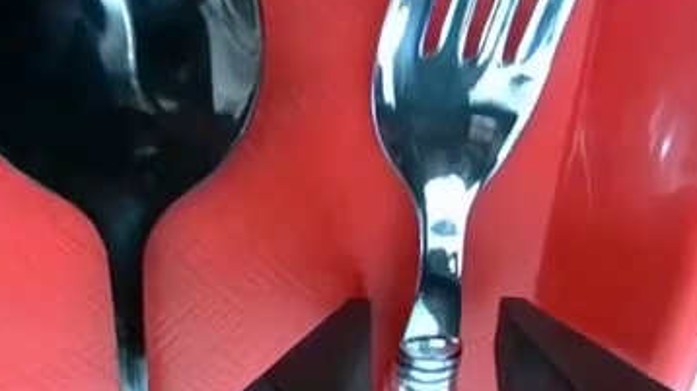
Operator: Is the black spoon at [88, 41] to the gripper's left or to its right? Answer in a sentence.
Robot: To reach the black spoon at [88, 41], the hand has to go left.
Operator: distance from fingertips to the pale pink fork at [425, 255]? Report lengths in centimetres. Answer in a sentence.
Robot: From the fingertips, the distance to the pale pink fork at [425, 255] comes to 1.5cm.
